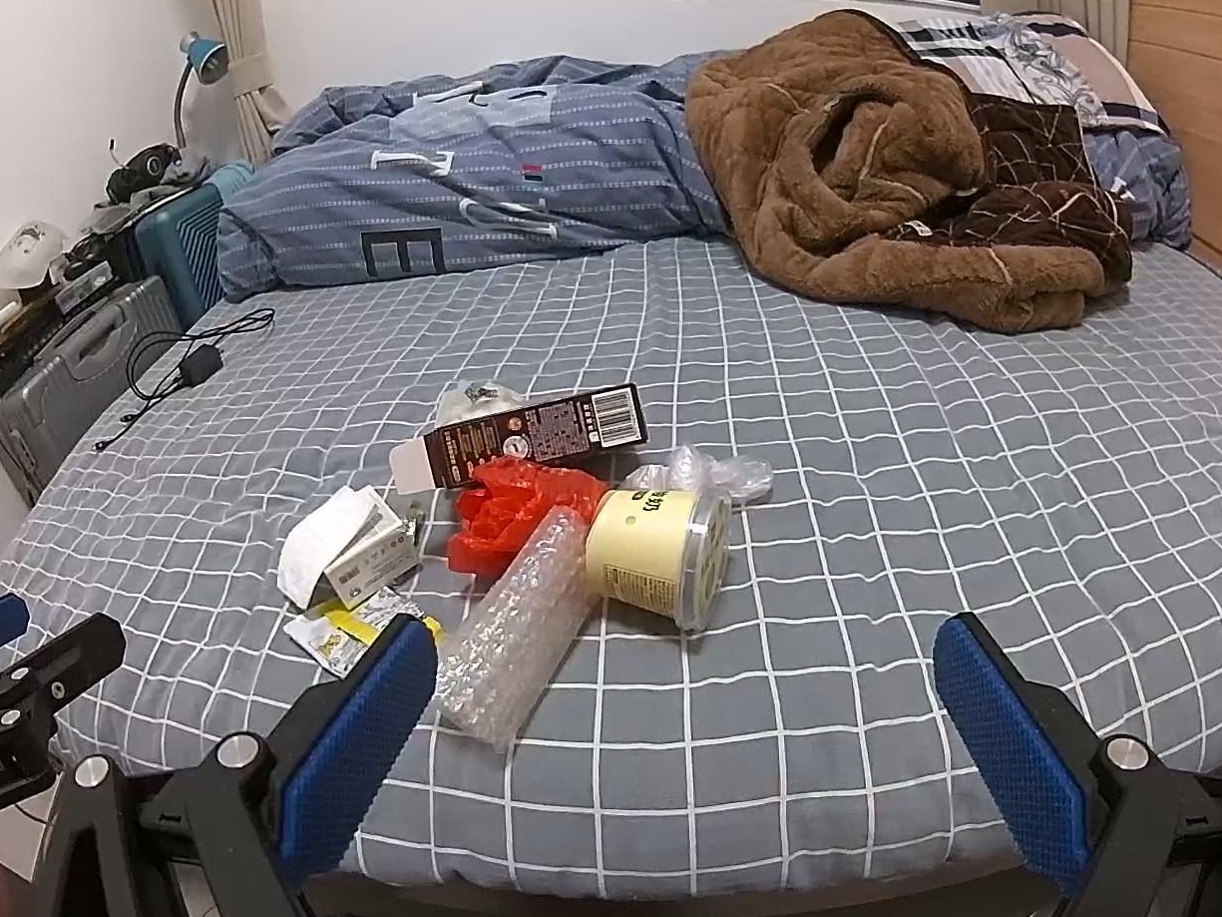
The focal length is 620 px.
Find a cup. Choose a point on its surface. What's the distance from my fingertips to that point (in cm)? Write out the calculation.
Where the fingertips would meet: at (697, 621), depth ≈ 12.9 cm
Cup: at (662, 547), depth ≈ 32.9 cm
Ahead = object depth - fingertip depth = 32.9 - 12.9 = 20.0 cm
Right of the fingertips ≈ -1.7 cm
Down from the fingertips ≈ 1.5 cm
Straight-line distance = √(ahead² + right² + down²) = √(20.0² + (-1.7)² + 1.5²) = 20.1 cm
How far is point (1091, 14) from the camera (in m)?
0.914
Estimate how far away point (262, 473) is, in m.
0.511
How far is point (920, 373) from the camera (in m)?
0.585
